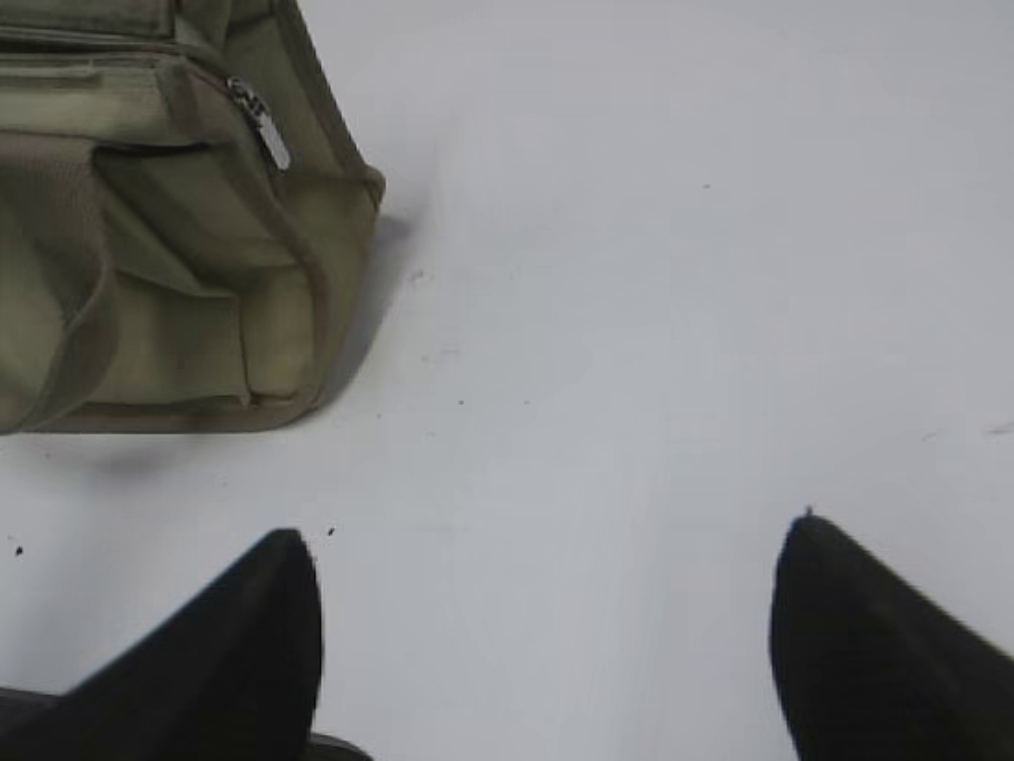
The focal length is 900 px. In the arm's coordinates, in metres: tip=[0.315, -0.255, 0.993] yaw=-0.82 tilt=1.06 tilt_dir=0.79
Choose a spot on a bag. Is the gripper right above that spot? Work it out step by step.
Bag: at (130, 242)
Spot straight below the gripper: below the picture
Offset right in the picture ≈ -0.173 m
Offset up in the picture ≈ 0.225 m
Picture right, in the arm's axes = (cos(yaw), sin(yaw)) = (cos(-0.82), sin(-0.82)) = (0.682, -0.731)
Picture up, in the arm's axes = (-sin(yaw), cos(yaw)) = (0.731, 0.682)
Move = offset right × picture right + offset up × picture up = -0.173 × (0.682, -0.731) + 0.225 × (0.731, 0.682) = (0.046, 0.280) m
Target = tip + move = (0.315, -0.255) + (0.046, 0.280) = (0.361, 0.025) m
Length of the move = √(0.046² + 0.280²) = 0.284 m
Lined up (within 0.02 m)? 0.284 ≥ 0.02, so no
